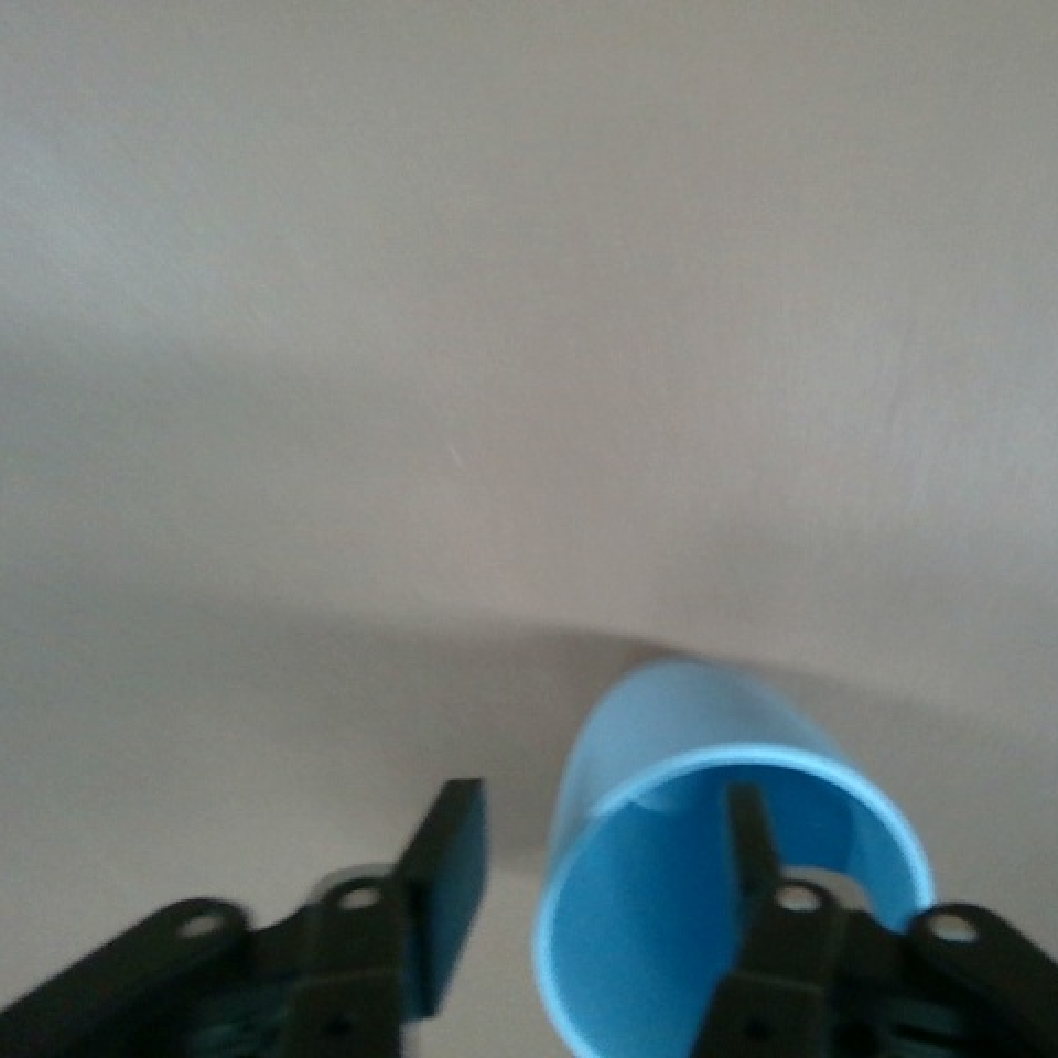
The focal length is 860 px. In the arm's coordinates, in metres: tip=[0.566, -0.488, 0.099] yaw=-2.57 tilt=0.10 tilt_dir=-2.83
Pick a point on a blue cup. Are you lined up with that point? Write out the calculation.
Blue cup: pixel (691, 728)
Spot straight below the gripper: (591, 749)
Error right in the picture ~ 0.020 m
Error up in the picture ~ 0.023 m
Picture right, in the arm's axes = (cos(yaw), sin(yaw)) = (cos(-2.57), sin(-2.57)) = (-0.841, -0.541)
Picture up, in the arm's axes = (-sin(yaw), cos(yaw)) = (0.541, -0.841)
Move = error right * picture right + error up * picture up = 0.020 * (-0.841, -0.541) + 0.023 * (0.541, -0.841) = (-0.004, -0.030) m
Target = tip + move = (0.566, -0.488) + (-0.004, -0.030) = (0.562, -0.518) m
Distance to move = sqrt((-0.004)**2 + (-0.030)**2) = 0.030 m
Lined up (within 0.02 m)? 0.030 >= 0.02, so no
